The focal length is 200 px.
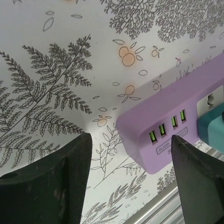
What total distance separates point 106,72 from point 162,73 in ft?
0.18

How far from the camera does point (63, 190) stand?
0.299 feet

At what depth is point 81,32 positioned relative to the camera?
13.1 cm

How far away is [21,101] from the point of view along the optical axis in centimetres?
12.9

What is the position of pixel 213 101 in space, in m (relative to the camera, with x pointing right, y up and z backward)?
(0.088, 0.009, -0.169)

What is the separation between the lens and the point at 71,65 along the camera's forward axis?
0.14 m

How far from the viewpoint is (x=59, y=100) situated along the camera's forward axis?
0.460 ft

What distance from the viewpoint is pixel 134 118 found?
0.16m

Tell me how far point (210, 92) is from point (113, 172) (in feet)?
0.37

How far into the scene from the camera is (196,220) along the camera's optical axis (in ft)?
0.28

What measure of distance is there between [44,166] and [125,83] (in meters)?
0.09

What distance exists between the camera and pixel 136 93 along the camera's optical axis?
0.549ft

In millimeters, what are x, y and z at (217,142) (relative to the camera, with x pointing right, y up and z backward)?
(84, -24, -155)

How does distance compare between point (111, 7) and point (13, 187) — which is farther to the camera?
point (111, 7)

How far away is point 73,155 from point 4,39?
0.07 metres

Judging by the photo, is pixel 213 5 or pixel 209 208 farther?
pixel 213 5

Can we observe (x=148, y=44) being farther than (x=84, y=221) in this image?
No
